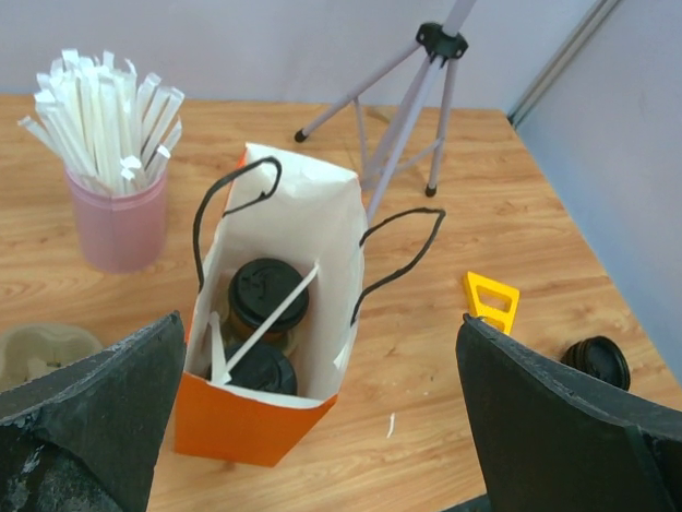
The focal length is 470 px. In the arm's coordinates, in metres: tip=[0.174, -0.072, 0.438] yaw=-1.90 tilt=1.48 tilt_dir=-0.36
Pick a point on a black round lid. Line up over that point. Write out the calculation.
Black round lid: pixel (266, 278)
Spot straight below the gripper: (207, 501)
Offset right in the picture: about 0.026 m
Offset up in the picture: about 0.210 m
Picture right, in the arm's axes = (cos(yaw), sin(yaw)) = (cos(-1.90), sin(-1.90)) = (-0.323, -0.946)
Picture up, in the arm's axes = (-sin(yaw), cos(yaw)) = (0.946, -0.323)
Move = offset right * picture right + offset up * picture up = 0.026 * (-0.323, -0.946) + 0.210 * (0.946, -0.323) = (0.190, -0.092) m
Target = tip + move = (0.174, -0.072) + (0.190, -0.092) = (0.364, -0.164) m
Length of the move = sqrt(0.190^2 + (-0.092)^2) = 0.211 m
Lined up before moving (within 0.02 m)? 0.211 >= 0.02, so no
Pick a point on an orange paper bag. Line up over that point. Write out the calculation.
Orange paper bag: pixel (295, 221)
Spot straight below the gripper: (207, 501)
Offset right in the picture: about 0.039 m
Offset up in the picture: about 0.241 m
Picture right, in the arm's axes = (cos(yaw), sin(yaw)) = (cos(-1.90), sin(-1.90)) = (-0.323, -0.946)
Picture up, in the arm's axes = (-sin(yaw), cos(yaw)) = (0.946, -0.323)
Move = offset right * picture right + offset up * picture up = 0.039 * (-0.323, -0.946) + 0.241 * (0.946, -0.323) = (0.215, -0.115) m
Target = tip + move = (0.174, -0.072) + (0.215, -0.115) = (0.389, -0.187) m
Length of the move = sqrt(0.215^2 + (-0.115)^2) = 0.244 m
Lined up before moving (within 0.02 m)? 0.244 >= 0.02, so no
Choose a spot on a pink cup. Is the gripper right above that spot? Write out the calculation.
Pink cup: pixel (118, 221)
Spot straight below the gripper: (207, 501)
Offset right in the picture: about -0.140 m
Offset up in the picture: about 0.254 m
Picture right, in the arm's axes = (cos(yaw), sin(yaw)) = (cos(-1.90), sin(-1.90)) = (-0.323, -0.946)
Picture up, in the arm's axes = (-sin(yaw), cos(yaw)) = (0.946, -0.323)
Move = offset right * picture right + offset up * picture up = -0.140 * (-0.323, -0.946) + 0.254 * (0.946, -0.323) = (0.286, 0.050) m
Target = tip + move = (0.174, -0.072) + (0.286, 0.050) = (0.460, -0.022) m
Length of the move = sqrt(0.286^2 + 0.050^2) = 0.290 m
Lined up (within 0.02 m)? 0.290 >= 0.02, so no
